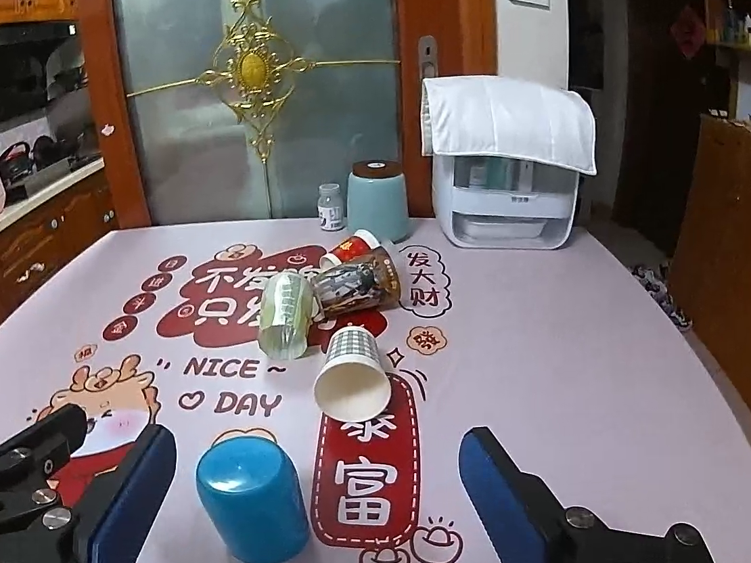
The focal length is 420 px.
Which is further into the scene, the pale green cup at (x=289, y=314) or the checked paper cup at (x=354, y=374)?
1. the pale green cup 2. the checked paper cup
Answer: 1
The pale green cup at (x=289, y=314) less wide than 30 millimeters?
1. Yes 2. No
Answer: 2
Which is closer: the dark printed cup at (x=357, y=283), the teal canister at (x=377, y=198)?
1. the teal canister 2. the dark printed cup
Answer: 2
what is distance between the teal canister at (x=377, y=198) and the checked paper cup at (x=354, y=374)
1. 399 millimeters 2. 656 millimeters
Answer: 1
